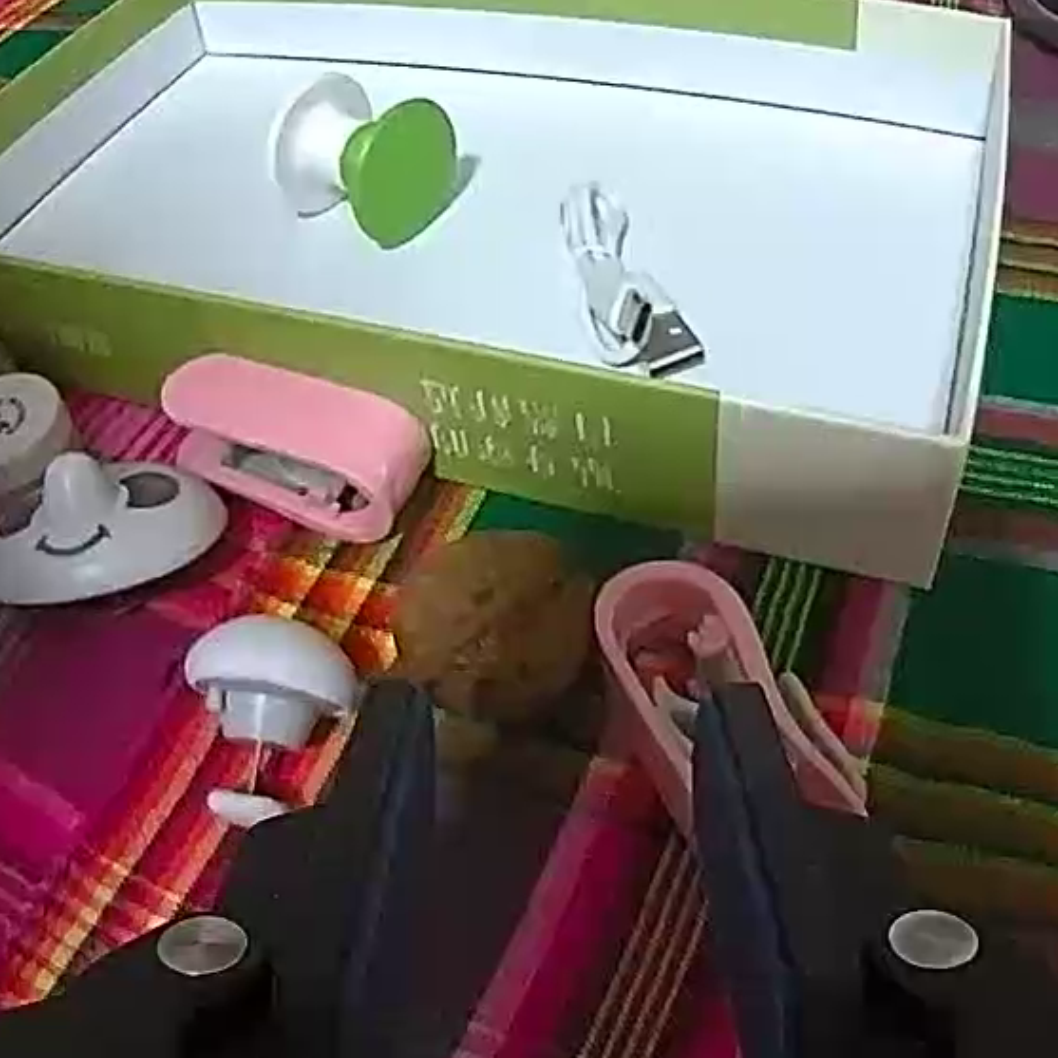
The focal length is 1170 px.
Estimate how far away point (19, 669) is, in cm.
18.7
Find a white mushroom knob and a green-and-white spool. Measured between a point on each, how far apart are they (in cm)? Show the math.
White mushroom knob: pixel (268, 671), depth ≈ 15.8 cm
Green-and-white spool: pixel (367, 147), depth ≈ 24.3 cm
Offset across the image ≈ 9.4 cm
Depth offset = 24.3 - 15.8 = 8.5 cm
Total distance = sqrt(offset across the image^2 + depth offset^2) = sqrt(9.4^2 + 8.5^2) = 12.7 cm
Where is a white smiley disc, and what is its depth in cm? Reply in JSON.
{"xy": [103, 532], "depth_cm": 17.9}
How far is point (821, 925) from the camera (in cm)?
8.1
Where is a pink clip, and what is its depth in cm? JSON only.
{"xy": [686, 650], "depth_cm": 17.0}
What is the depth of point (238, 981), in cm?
7.3
